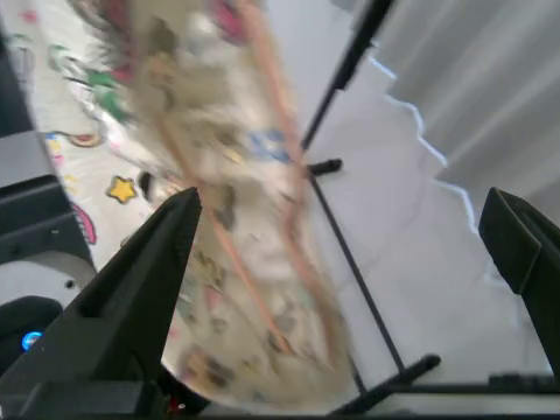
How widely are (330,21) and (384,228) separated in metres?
0.971

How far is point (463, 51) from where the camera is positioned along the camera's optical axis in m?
1.215

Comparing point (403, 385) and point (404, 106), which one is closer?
point (403, 385)

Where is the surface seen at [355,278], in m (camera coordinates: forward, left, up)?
(1.161, -0.234, -0.212)

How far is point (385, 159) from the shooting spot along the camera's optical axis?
138.9 centimetres

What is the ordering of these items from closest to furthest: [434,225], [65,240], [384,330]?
[65,240] → [384,330] → [434,225]

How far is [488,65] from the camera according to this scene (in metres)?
1.141

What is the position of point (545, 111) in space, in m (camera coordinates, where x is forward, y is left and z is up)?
(1.019, -0.767, 0.286)

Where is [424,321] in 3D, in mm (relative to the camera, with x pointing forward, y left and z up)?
(1156, -455, -353)

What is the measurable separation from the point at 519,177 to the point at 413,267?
450 millimetres

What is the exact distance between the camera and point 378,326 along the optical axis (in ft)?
3.650

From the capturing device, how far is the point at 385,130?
4.746ft

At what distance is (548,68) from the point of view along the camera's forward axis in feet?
3.215

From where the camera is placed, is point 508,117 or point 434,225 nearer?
point 508,117

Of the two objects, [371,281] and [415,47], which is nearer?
[371,281]

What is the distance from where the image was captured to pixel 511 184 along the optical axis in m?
1.188

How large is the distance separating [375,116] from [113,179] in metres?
1.308

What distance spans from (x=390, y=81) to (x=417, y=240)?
0.717m

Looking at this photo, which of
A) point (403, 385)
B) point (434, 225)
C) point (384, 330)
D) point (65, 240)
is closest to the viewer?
point (65, 240)

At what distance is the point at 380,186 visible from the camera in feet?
4.370

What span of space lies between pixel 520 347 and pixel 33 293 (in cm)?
138.2

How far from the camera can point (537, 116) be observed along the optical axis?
3.425 ft

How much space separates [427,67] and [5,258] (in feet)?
4.619
